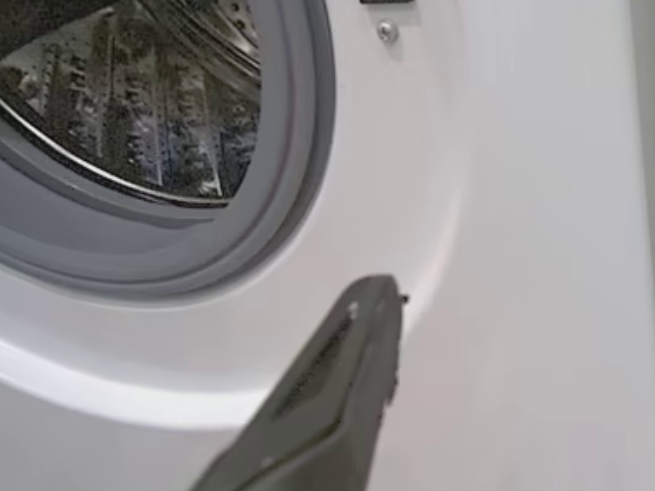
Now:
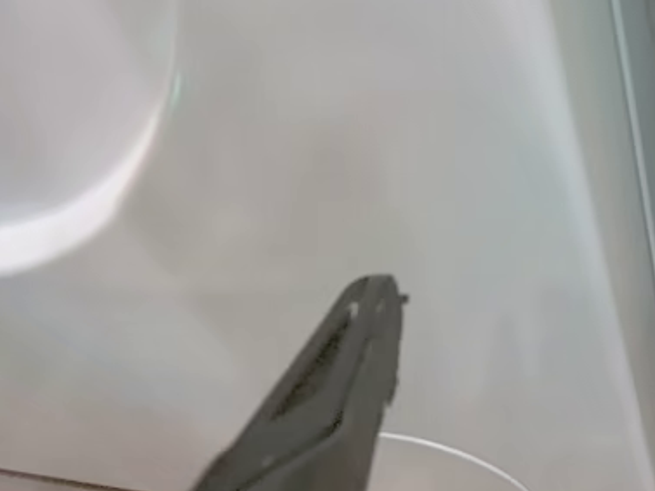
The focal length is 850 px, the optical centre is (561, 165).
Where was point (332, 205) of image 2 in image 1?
[492, 393]
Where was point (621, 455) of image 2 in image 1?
out of view
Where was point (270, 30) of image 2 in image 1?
[485, 291]
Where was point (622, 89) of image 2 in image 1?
out of view
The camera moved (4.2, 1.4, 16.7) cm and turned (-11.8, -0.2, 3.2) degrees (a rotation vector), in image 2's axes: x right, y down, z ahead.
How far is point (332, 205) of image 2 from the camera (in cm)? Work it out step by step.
Same point in image 1: (492, 393)
Lens distortion: small
With the camera's turn undone = (492, 393) rotated by (11.8, 0.2, -3.2) degrees = (505, 216)
Disparity in x = 505 - 332 = 173 px
Pixels from centre = 505 - 561 = -56 px
Depth = (focal length × move right - pixels from centre × move ahead) / disparity = (850 × 4.2 - (-56) × 16.7) / 173 = (3570 - (-935.2)) / 173 = 4505.2 / 173 = 26.0 cm
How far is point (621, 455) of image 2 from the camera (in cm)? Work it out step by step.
Same point in image 1: out of view, so can't triangulate
Depth ≈ 33.2 cm
